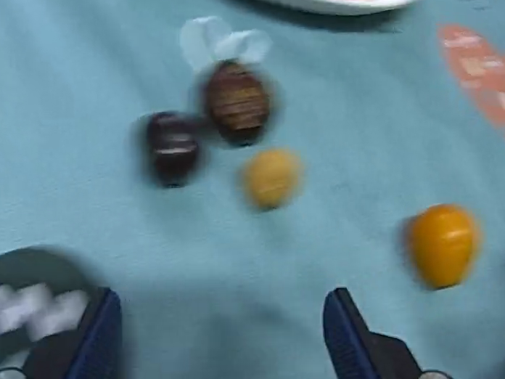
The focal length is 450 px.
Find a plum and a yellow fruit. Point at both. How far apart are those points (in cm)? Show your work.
Plum: at (173, 149), depth: about 18.7 cm
Yellow fruit: at (273, 177), depth: about 19.4 cm
Offset across the image: about 4.4 cm
Depth offset = 19.4 - 18.7 = 0.7 cm
Total distance = sqrt(offset across the image^2 + depth offset^2) = sqrt(4.4^2 + 0.7^2) = 4.5 cm
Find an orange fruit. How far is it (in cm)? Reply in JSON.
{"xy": [443, 244], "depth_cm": 19.9}
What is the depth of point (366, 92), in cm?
25.9
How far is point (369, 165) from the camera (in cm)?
23.6
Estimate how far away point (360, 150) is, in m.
0.24
